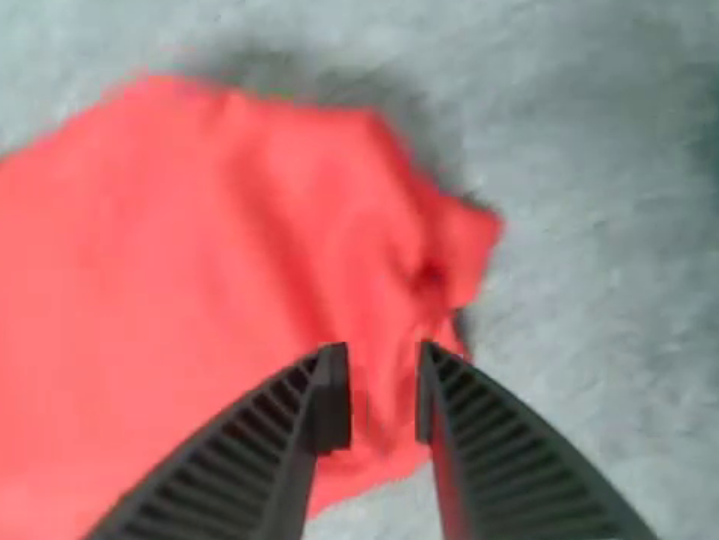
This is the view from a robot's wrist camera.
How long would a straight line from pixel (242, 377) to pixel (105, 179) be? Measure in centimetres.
7.5 centimetres
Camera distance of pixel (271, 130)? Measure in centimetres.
21.1 centimetres
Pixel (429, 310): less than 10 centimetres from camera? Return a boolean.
false
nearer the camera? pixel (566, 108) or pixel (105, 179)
pixel (105, 179)
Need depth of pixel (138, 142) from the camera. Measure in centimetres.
21.1 centimetres
